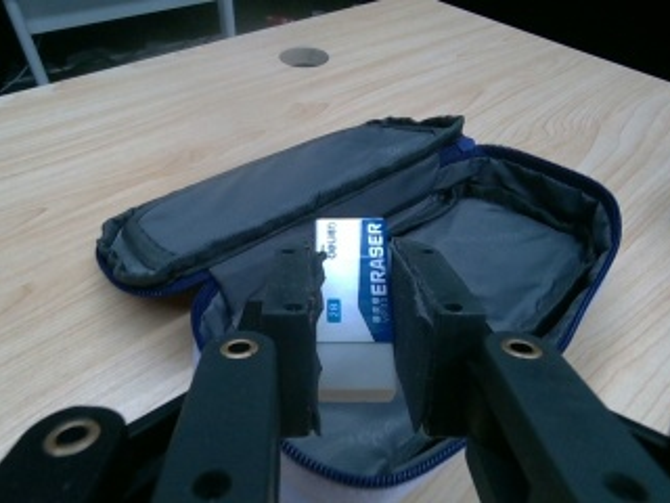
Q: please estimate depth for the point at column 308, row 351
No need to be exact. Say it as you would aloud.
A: Eight centimetres.
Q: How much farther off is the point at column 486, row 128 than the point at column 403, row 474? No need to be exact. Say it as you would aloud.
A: Twenty-four centimetres.
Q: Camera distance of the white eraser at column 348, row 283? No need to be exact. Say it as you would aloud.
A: Ten centimetres.
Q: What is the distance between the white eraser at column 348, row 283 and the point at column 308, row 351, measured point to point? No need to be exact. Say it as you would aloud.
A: Three centimetres.
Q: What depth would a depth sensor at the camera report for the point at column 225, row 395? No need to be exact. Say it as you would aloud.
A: Six centimetres.
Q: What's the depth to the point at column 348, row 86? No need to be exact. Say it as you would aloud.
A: Forty-one centimetres.
